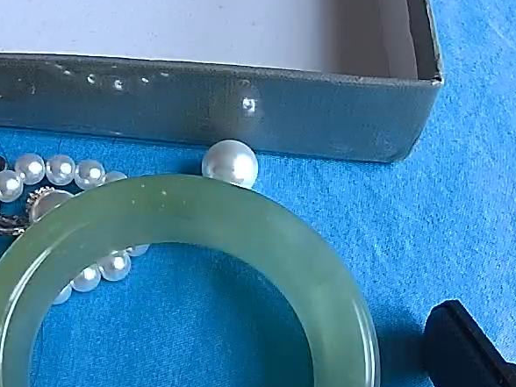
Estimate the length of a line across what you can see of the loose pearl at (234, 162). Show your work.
Real span ≈ 1.3 cm
Opposite edges: (204, 154), (258, 169)
Apparent span = √((258 − 204)² + (169 − 154)²) = 56 px
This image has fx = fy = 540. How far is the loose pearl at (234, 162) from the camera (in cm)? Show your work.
Distance = focal length × real span ÷ apparent span = 540 × 1.3 ÷ 56 = 12.5 cm
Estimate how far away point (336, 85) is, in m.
0.12
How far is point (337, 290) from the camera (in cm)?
9.8
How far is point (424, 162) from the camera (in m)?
0.14
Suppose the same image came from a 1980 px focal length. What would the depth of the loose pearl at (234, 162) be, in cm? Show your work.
Distance = focal length × real span ÷ apparent span = 1980 × 1.3 ÷ 56 = 46.0 cm
